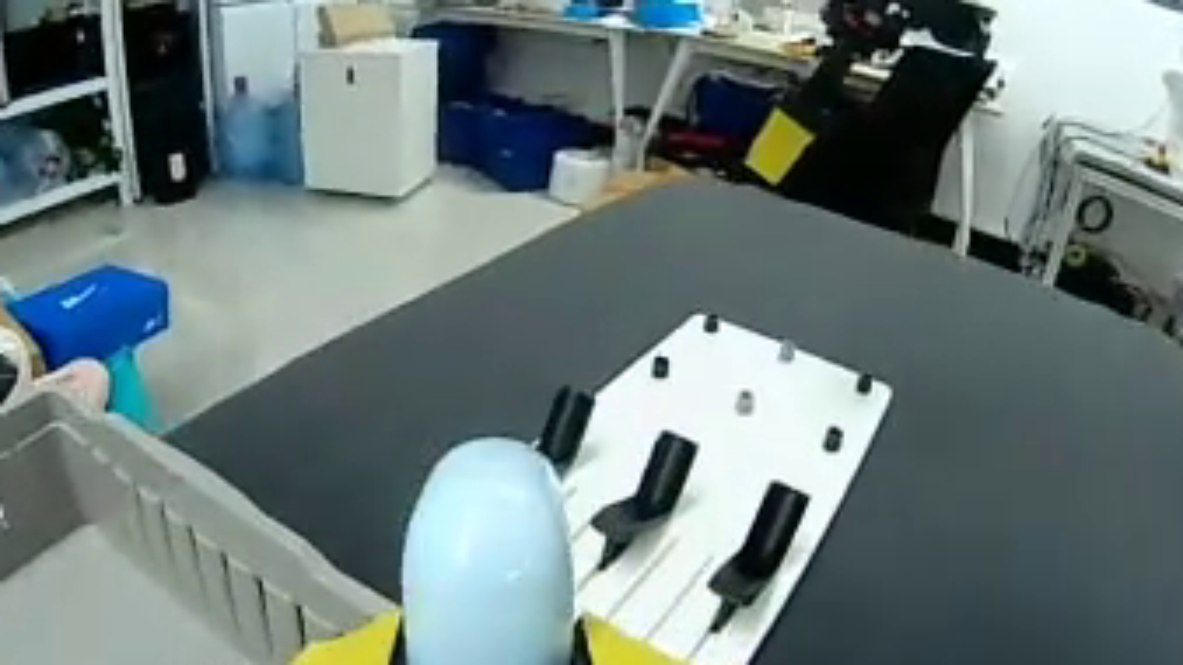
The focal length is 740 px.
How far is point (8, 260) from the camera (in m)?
2.44
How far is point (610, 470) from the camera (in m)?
0.39
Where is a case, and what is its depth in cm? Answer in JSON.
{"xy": [488, 596], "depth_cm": 9.2}
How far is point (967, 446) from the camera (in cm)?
42.1
